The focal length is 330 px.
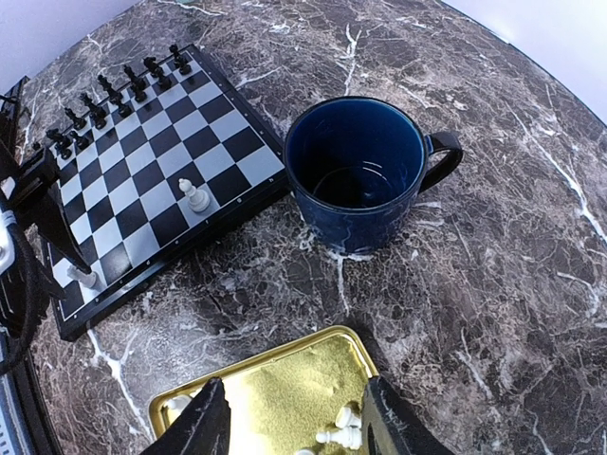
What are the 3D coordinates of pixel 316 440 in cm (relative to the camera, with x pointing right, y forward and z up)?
(1.5, 19.7, -15.0)

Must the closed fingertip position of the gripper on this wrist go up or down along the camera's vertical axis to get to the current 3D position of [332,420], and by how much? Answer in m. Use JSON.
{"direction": "down", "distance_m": 0.084}

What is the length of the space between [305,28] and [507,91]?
10.63 inches

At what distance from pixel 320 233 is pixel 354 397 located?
0.121 metres

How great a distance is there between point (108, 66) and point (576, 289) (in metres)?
0.683

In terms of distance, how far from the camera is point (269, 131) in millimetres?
293

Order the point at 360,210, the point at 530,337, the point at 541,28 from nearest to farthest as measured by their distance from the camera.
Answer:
1. the point at 360,210
2. the point at 530,337
3. the point at 541,28

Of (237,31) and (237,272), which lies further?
(237,31)

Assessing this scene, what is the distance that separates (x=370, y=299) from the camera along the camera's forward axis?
9.29 inches

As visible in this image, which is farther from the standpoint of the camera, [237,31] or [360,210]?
[237,31]

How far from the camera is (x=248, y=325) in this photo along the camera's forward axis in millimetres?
242

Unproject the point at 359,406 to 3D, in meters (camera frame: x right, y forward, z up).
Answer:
(0.046, 0.204, -0.126)

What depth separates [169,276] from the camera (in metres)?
0.268

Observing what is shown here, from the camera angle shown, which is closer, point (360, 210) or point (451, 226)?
point (360, 210)

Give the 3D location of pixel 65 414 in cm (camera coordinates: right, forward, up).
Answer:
(-22.2, 22.5, -18.1)

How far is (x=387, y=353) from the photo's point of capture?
0.218 metres

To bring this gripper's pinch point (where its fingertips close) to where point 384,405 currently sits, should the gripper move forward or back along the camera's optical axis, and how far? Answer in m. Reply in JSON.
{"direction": "back", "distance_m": 0.018}

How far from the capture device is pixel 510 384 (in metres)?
0.190

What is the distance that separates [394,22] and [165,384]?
1.616 feet

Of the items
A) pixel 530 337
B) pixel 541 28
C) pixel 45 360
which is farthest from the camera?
pixel 541 28

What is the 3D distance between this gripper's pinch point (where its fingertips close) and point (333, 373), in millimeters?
136

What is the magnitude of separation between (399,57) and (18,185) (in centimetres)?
39.2

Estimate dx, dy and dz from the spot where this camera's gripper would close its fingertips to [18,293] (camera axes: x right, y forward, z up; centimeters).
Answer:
(-12.5, 1.4, 2.3)

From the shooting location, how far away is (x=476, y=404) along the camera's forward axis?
19.0 cm

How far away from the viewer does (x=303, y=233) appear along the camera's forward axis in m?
0.265

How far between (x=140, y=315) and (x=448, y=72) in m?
0.407

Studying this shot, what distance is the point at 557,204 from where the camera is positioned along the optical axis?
237 mm
